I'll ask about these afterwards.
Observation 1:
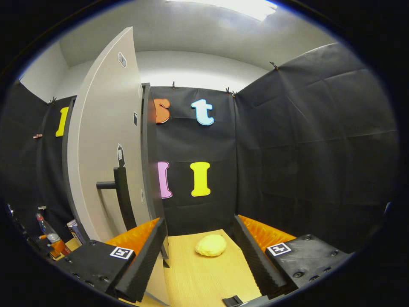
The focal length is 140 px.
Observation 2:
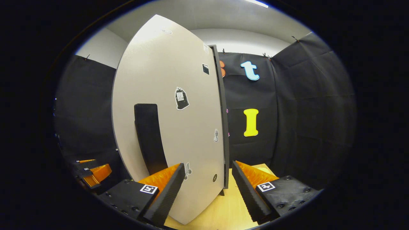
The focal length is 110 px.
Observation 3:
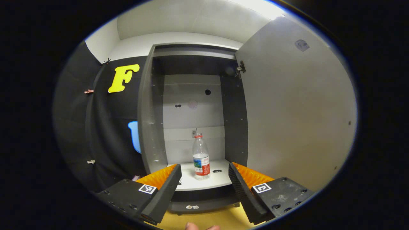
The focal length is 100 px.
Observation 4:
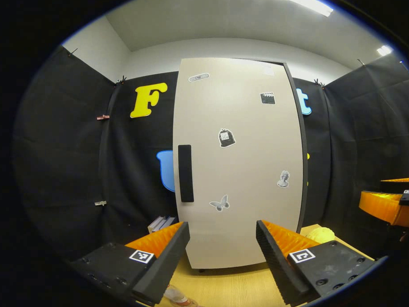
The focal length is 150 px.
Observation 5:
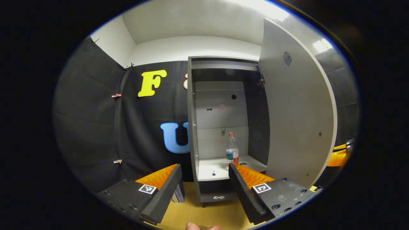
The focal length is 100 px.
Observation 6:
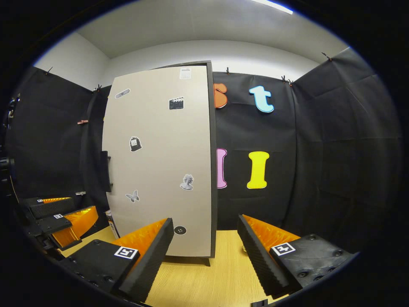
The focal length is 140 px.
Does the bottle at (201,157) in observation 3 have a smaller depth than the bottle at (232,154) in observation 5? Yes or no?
Yes

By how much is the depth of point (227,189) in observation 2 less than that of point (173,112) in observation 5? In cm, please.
32.4 centimetres

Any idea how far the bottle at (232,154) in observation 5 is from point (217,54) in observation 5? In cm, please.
Roughly 118.4 centimetres

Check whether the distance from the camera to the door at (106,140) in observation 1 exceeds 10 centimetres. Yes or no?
Yes

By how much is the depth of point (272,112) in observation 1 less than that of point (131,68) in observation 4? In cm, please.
15.3 centimetres

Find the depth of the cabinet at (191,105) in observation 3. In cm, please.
Roughly 58.5 centimetres

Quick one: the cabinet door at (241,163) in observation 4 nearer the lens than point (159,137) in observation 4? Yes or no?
Yes

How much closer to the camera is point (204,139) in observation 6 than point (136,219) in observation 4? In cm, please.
49.2 centimetres

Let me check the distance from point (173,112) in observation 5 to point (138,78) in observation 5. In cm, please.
Roughly 58.5 centimetres

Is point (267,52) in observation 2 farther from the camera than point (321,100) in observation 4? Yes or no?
Yes

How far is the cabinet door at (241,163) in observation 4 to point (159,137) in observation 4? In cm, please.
Roughly 69.7 centimetres

